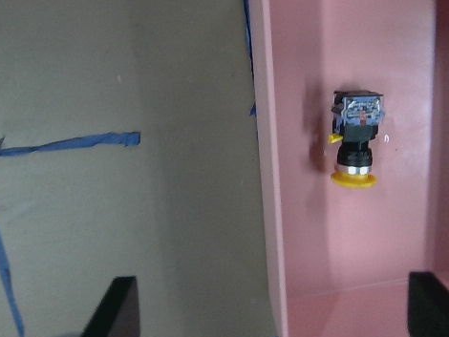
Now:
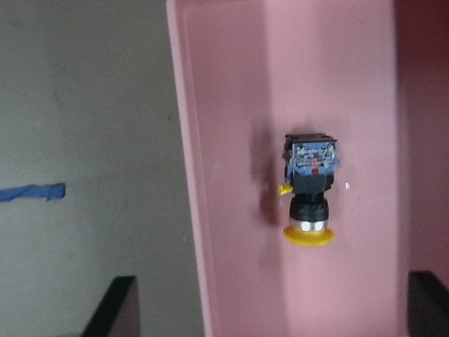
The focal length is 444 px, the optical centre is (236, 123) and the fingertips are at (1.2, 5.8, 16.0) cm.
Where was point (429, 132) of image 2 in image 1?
out of view
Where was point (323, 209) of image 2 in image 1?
[368, 156]
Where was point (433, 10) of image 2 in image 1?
out of view
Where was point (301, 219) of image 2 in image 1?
[349, 164]
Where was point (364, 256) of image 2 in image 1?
[398, 201]
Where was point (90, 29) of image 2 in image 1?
out of view
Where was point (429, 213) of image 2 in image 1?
out of view
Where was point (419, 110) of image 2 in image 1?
out of view
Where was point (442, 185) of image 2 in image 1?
out of view
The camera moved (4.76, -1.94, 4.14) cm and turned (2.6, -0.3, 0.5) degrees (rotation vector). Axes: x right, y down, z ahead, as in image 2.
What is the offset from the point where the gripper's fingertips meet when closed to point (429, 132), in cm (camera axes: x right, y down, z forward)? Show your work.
In image 1: out of view, so can't triangulate
Depth ≈ 35.0 cm
Right of the camera = (x − centre x) × depth / focal length = (429 − 236) × 35.0 / 444 = 15.2 cm
Down from the camera = (y − centre y) × depth / focal length = (132 − 123) × 35.0 / 444 = 0.7 cm
From the fingertips = (right, down, depth) − fingertips = (15.2, 0.7, 35.0) − (1.2, 5.8, 16.0) = (14.0, -5.1, 19.0) cm
Between the fingers? no
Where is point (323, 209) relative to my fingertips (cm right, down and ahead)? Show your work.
In image 1: (368, 156)
Lens distortion: small
Corrected for the turn = (368, 156) rotated by (-2.6, 0.3, -0.5) degrees = (371, 175)
Parallax in x = 371 − 323 = 48 px
Pixels from centre = 371 − 236 = 135 px
Depth = (focal length × move right − pixels from centre × move ahead) / parallax = (444 × 4.76 − 135 × 4.14) / 48 = (2113.44 − 558.9) / 48 = 1554.54 / 48 = 32.4 cm
Right of the camera = (x − centre x) × depth / focal length = (323 − 236) × 32.4 / 444 = 6.3 cm
Down from the camera = (y − centre y) × depth / focal length = (209 − 123) × 32.4 / 444 = 6.3 cm
From the fingertips = (right, down, depth) − fingertips = (6.3, 6.3, 32.4) − (1.2, 5.8, 16.0) = (5.1, 0.5, 16.4) cm
Between the fingers? no
